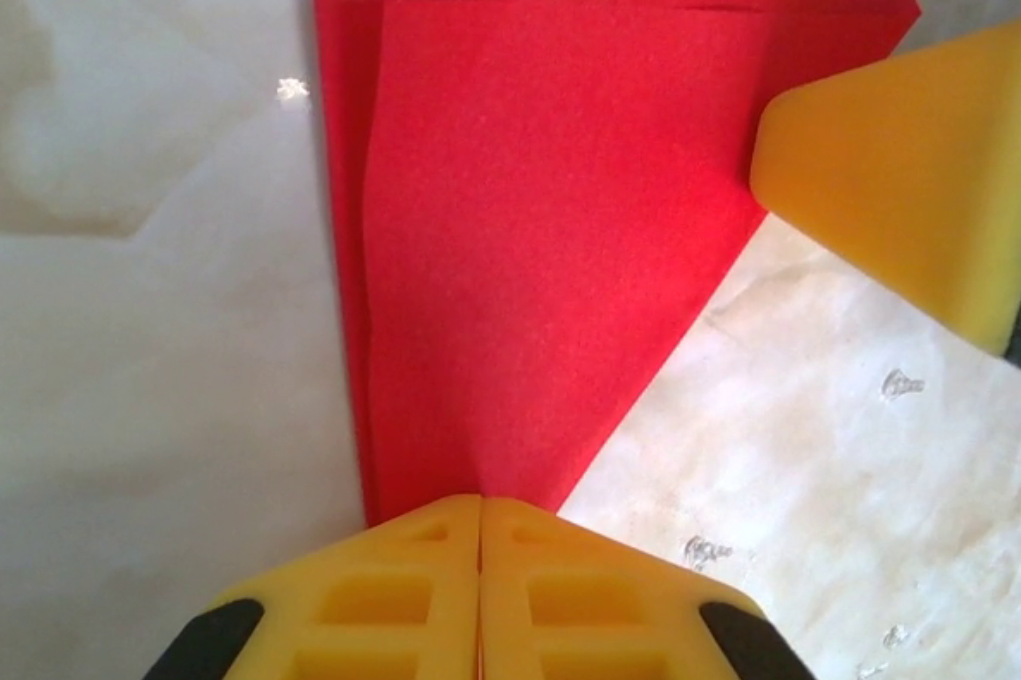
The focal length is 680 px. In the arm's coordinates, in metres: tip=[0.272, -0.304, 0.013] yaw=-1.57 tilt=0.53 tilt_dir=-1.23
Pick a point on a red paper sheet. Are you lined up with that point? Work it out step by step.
Red paper sheet: pixel (534, 93)
Spot straight below the gripper: (476, 525)
Offset right in the picture ~ 0.007 m
Offset up in the picture ~ 0.059 m
Picture right, in the arm's axes = (cos(yaw), sin(yaw)) = (cos(-1.57), sin(-1.57)) = (0.001, -1.000)
Picture up, in the arm's axes = (-sin(yaw), cos(yaw)) = (1.000, 0.001)
Move = offset right * picture right + offset up * picture up = 0.007 * (0.001, -1.000) + 0.059 * (1.000, 0.001) = (0.059, -0.007) m
New position = tip + move = (0.272, -0.304) + (0.059, -0.007) = (0.331, -0.311) m
Distance to move = sqrt(0.059**2 + (-0.007)**2) = 0.059 m
Lined up (within 0.02 m)? 0.059 >= 0.02, so no
